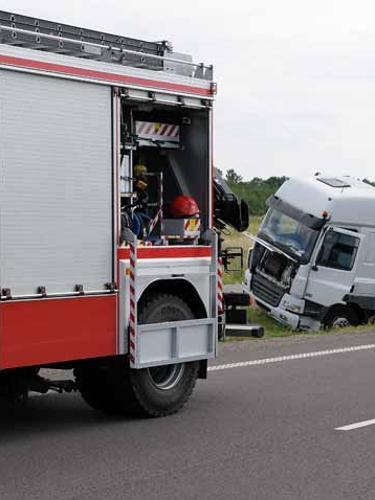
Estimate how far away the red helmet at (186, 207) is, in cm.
986.7
